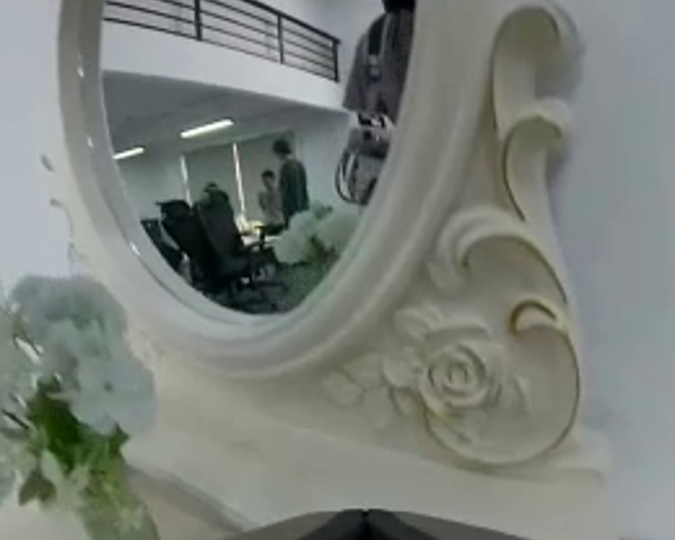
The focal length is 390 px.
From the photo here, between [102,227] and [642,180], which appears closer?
[642,180]

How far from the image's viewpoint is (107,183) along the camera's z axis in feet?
1.496

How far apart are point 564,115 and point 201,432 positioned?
42.6cm

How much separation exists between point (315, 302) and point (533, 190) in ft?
0.573

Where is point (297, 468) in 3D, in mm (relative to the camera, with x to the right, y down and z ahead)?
(-39, 179, 327)

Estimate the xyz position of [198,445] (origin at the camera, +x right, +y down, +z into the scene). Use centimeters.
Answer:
(-14.3, 17.5, 36.4)

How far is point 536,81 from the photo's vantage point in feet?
0.683

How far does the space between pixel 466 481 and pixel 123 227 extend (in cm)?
47.2

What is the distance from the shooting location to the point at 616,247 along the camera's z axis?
0.210 metres

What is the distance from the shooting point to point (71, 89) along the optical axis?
426mm

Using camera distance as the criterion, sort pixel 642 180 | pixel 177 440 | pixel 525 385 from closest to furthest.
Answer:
pixel 642 180
pixel 525 385
pixel 177 440

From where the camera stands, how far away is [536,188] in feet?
0.732

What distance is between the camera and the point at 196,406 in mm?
432

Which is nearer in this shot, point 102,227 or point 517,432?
point 517,432

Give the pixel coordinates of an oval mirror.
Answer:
(279,66)

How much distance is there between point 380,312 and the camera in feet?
0.920

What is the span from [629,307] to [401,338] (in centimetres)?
16.0

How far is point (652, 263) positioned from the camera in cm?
20.1
